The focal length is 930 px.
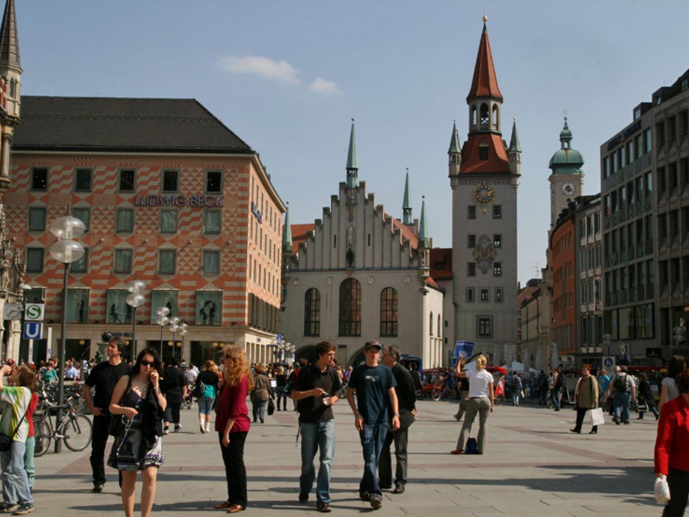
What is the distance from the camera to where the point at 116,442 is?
8.33 meters

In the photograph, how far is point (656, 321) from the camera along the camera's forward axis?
1945 inches

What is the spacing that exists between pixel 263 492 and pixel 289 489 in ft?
1.31

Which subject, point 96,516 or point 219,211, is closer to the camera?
point 96,516

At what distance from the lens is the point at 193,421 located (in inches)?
981

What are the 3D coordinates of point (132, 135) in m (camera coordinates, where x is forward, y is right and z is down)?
(54.40, -12.45, -7.23)

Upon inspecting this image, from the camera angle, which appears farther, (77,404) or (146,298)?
(146,298)

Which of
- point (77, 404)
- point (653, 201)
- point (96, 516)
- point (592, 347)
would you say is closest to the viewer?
point (96, 516)

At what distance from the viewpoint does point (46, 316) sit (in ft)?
175

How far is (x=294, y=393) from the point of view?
9.95m

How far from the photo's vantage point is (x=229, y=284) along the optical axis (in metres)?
53.2

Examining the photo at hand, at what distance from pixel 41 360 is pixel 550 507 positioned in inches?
1840

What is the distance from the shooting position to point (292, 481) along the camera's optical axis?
11926mm

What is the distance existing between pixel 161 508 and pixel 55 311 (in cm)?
4638

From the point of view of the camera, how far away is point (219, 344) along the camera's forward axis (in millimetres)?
52990

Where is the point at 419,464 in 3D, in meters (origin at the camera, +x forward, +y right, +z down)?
(13.98, 1.13, 3.10)

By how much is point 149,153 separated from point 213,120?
453 cm

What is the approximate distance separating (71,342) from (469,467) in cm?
4315

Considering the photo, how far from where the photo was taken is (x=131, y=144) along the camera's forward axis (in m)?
53.7

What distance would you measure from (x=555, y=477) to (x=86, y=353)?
4384 centimetres

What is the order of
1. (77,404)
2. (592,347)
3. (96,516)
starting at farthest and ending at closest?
(592,347) > (77,404) > (96,516)

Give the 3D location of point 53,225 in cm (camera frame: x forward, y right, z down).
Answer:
(1541, -484, -55)

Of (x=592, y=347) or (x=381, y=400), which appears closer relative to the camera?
(x=381, y=400)
